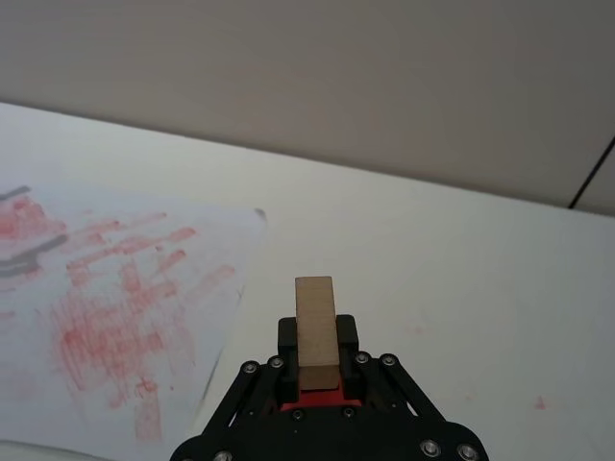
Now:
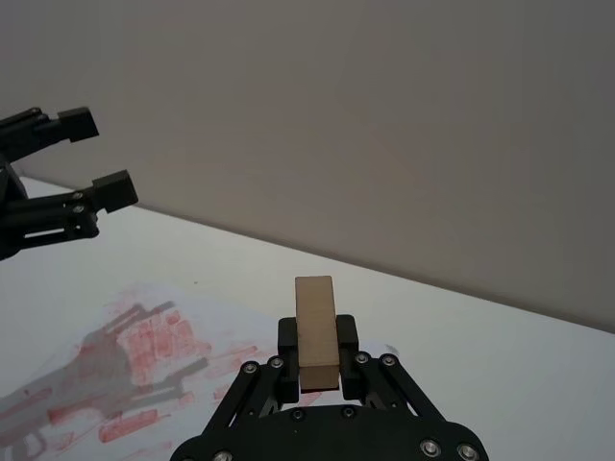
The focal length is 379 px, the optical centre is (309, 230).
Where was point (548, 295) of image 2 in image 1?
[408, 158]
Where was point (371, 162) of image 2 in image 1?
[228, 24]
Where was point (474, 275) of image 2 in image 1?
[343, 144]
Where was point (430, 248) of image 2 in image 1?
[299, 119]
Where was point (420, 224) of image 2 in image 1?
[287, 93]
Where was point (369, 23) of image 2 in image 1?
out of view
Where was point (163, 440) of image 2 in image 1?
[8, 311]
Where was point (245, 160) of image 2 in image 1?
[93, 32]
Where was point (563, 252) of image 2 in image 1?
[417, 110]
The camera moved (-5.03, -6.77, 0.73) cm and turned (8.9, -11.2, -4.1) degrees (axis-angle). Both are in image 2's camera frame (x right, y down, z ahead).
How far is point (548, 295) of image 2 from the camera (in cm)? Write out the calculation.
Same point in image 1: (408, 158)
Lens distortion: small
Without the rotation = (408, 158) rotated by (-8.9, 11.2, 4.1) degrees = (493, 225)
Shift in y = 225 - 295 = -70 px
Pixels from centre = 225 - 230 = -5 px
Depth = (focal length × move down - pixels from centre × move ahead) / shift = (379 × (-6.77) - (-5) × 0.73) / (-70) = (-2565.83 - (-3.65)) / (-70) = -2562.18 / (-70) = 36.6 cm
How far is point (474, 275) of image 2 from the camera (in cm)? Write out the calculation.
Same point in image 1: (343, 144)
Lens distortion: small
Without the rotation = (343, 144) rotated by (-8.9, 11.2, 4.1) degrees = (423, 208)
Shift in y = 208 - 275 = -67 px
Pixels from centre = 208 - 230 = -22 px
Depth = (focal length × move down - pixels from centre × move ahead) / shift = (379 × (-6.77) - (-22) × 0.73) / (-67) = (-2565.83 - (-16.06)) / (-67) = -2549.77 / (-67) = 38.1 cm
